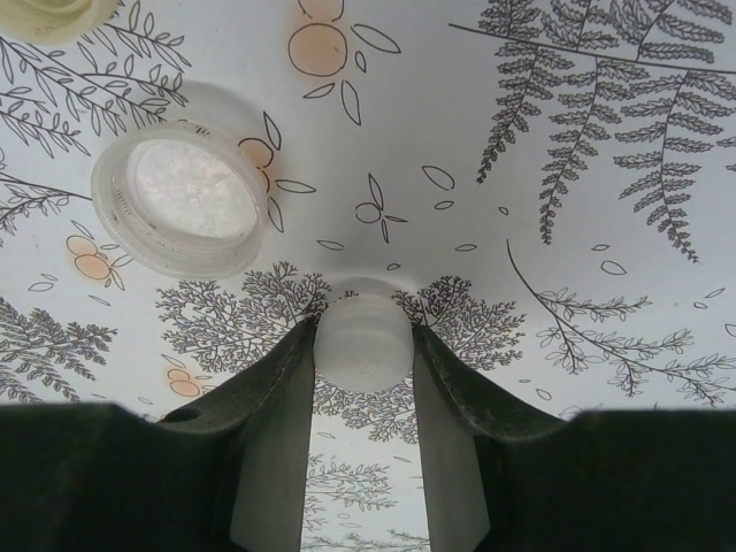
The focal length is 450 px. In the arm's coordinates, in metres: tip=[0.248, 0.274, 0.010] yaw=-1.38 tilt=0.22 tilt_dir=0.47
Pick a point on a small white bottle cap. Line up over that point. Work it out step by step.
Small white bottle cap: pixel (361, 334)
Spot straight below the gripper: (364, 332)
Gap right in the image: about 0.000 m
Gap up in the image: about 0.010 m
Image right, in the arm's axes = (cos(yaw), sin(yaw)) = (cos(-1.38), sin(-1.38)) = (0.190, -0.982)
Image up, in the arm's axes = (-sin(yaw), cos(yaw)) = (0.982, 0.190)
Move = gap right * image right + gap up * image up = 0.000 * (0.190, -0.982) + 0.010 * (0.982, 0.190) = (0.010, 0.002) m
New position = tip + move = (0.248, 0.274) + (0.010, 0.002) = (0.258, 0.276) m
Distance to move = sqrt(0.010^2 + 0.002^2) = 0.010 m
Lined up already (within 0.02 m)? 0.010 < 0.02, so yes
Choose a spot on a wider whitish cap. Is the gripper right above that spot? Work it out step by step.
Wider whitish cap: pixel (185, 201)
Spot straight below the gripper: (364, 332)
Gap right in the image: about -0.048 m
Gap up in the image: about 0.048 m
Image right, in the arm's axes = (cos(yaw), sin(yaw)) = (cos(-1.38), sin(-1.38)) = (0.190, -0.982)
Image up, in the arm's axes = (-sin(yaw), cos(yaw)) = (0.982, 0.190)
Move = gap right * image right + gap up * image up = -0.048 * (0.190, -0.982) + 0.048 * (0.982, 0.190) = (0.038, 0.056) m
New position = tip + move = (0.248, 0.274) + (0.038, 0.056) = (0.286, 0.330) m
Distance to move = sqrt(0.038^2 + 0.056^2) = 0.068 m
Lined up (within 0.02 m)? 0.068 >= 0.02, so no
